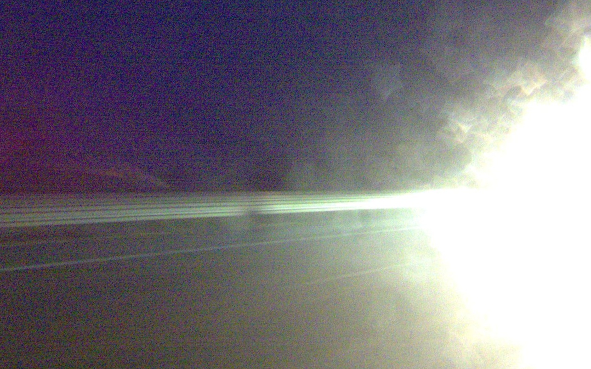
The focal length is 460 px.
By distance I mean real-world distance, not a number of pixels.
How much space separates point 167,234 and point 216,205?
1778mm

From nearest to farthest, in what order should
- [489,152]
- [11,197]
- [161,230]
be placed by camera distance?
[489,152] < [11,197] < [161,230]

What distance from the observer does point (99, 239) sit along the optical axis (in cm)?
1154

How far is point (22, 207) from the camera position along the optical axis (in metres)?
10.6

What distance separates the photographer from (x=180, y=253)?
9192mm

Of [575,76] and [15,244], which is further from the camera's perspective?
[15,244]

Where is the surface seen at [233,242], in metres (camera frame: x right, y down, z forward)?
(-1.46, 1.30, 10.68)

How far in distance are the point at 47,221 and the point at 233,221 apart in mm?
6141

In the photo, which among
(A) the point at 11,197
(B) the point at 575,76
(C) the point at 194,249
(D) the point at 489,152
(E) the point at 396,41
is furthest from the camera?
(A) the point at 11,197

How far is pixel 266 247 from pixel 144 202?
4.18 m

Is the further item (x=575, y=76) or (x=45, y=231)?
(x=45, y=231)

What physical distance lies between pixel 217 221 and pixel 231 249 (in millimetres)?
5996

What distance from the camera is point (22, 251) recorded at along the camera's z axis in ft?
34.7

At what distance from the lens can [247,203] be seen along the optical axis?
575 inches

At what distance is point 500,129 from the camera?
8.49ft

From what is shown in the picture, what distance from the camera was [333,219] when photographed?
1713cm

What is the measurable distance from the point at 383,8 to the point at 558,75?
1696 mm

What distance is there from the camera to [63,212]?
11124mm

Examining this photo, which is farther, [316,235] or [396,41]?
[316,235]

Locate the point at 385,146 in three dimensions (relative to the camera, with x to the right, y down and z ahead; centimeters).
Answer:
(23, -10, 119)

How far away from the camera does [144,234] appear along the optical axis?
12378 millimetres

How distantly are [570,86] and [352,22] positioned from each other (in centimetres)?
169

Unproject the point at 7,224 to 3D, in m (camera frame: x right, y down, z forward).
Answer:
(-6.57, 0.89, 10.42)
